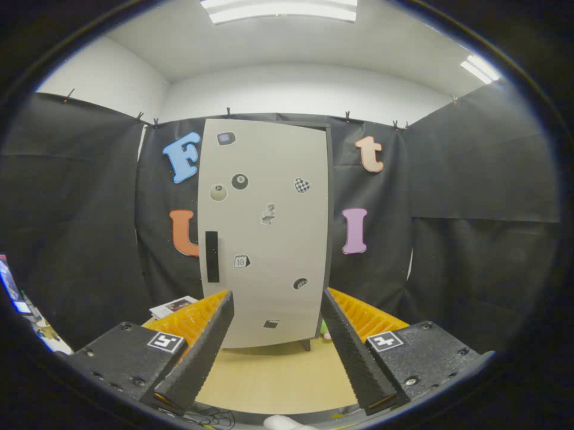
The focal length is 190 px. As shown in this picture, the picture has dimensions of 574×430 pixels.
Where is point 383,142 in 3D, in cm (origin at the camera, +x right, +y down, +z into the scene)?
(68.6, -57.9, 113.2)

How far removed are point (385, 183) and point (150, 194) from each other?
152.2cm

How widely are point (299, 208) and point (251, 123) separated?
0.999 feet

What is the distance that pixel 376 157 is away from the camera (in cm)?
113.8

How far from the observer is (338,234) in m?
1.145

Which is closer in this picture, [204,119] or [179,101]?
[204,119]

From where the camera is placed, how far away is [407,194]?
3.664ft

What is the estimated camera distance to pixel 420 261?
101.5 cm

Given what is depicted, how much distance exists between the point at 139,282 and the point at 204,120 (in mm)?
1352

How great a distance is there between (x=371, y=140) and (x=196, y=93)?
1758 millimetres

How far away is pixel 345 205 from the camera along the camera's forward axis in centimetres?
114.7

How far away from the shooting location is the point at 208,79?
144.0cm

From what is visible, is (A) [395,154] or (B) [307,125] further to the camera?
(A) [395,154]

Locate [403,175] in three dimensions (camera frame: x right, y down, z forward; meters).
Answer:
(0.810, -0.312, 1.120)

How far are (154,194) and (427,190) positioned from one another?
173.6cm

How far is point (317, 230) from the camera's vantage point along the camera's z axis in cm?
55.9

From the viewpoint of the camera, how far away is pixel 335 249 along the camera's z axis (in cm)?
114.3

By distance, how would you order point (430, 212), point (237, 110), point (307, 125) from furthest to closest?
point (237, 110), point (430, 212), point (307, 125)

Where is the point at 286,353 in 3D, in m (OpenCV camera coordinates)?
(0.015, 0.669, 0.604)

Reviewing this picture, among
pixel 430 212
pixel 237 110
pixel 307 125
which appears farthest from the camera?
pixel 237 110

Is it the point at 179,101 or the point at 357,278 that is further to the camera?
the point at 179,101

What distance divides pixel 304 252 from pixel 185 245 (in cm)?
79.4

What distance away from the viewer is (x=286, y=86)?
4.534 ft
